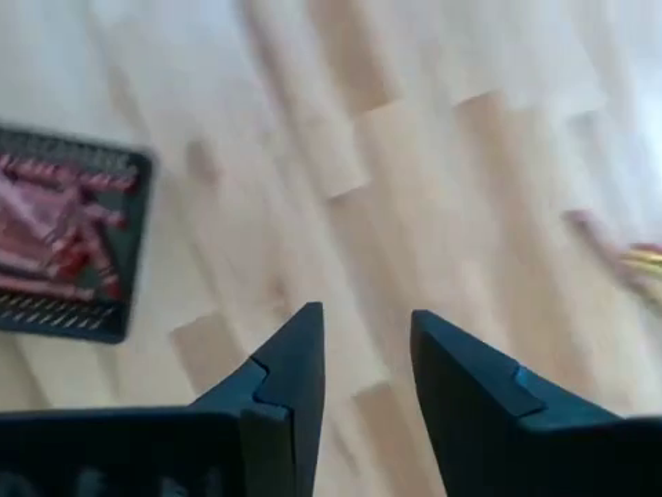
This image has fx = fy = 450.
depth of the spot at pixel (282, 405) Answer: around 6.2 cm
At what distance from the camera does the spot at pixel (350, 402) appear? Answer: around 33.7 cm
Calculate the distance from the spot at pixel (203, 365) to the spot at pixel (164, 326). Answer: around 3.8 cm
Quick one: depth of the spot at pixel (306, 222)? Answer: around 32.6 cm
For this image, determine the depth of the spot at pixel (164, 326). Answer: around 31.2 cm
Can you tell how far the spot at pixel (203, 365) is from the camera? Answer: around 31.7 cm
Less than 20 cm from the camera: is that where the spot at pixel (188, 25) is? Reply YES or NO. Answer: NO
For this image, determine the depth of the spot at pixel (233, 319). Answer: around 32.0 cm
